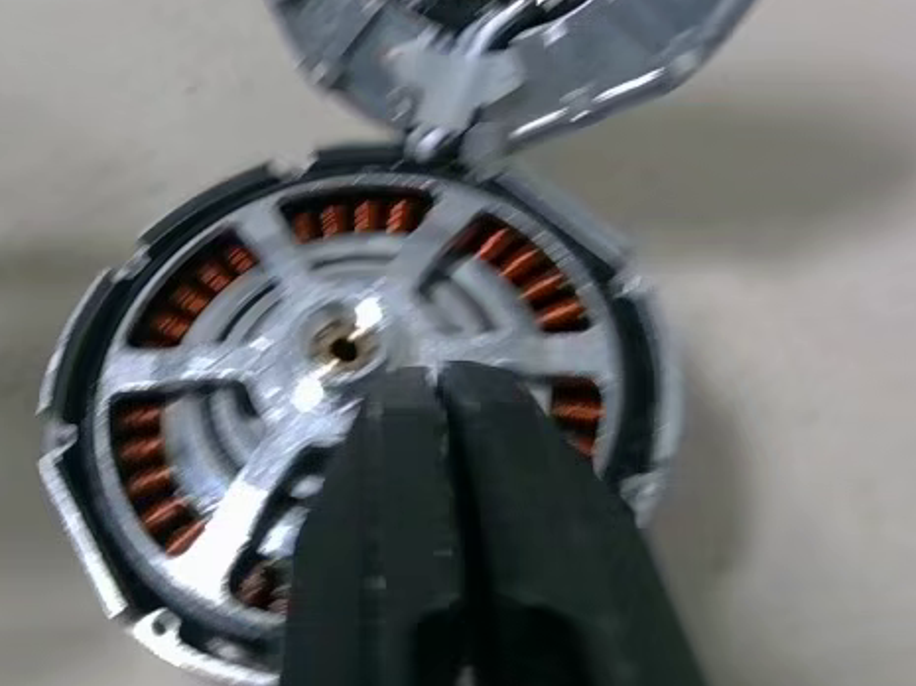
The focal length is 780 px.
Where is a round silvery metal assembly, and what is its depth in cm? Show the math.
Position in the image: (217, 365)
Endpoints: (63, 516), (623, 264)
Apparent size = √((623 − 63)² + (516 − 264)²) = 614 px
True size ≈ 8.8 cm
Depth = focal length × true size ÷ apparent size = 780 × 8.8 ÷ 614 = 11.2 cm
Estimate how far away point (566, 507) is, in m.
0.068
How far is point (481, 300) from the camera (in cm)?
11.4
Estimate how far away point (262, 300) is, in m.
0.119
